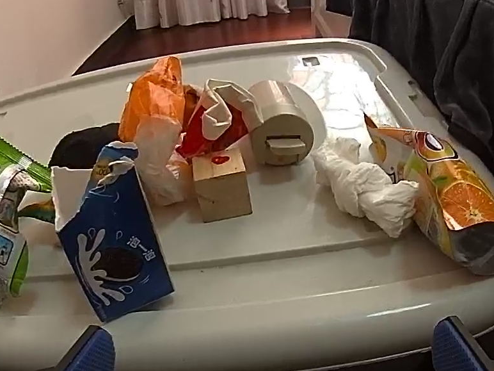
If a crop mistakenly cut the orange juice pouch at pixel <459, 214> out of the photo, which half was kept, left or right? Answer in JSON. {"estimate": "left"}
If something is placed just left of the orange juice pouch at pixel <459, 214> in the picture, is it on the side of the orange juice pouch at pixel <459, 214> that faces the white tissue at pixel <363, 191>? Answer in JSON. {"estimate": "yes"}
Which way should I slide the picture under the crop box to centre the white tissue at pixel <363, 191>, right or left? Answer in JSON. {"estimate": "left"}
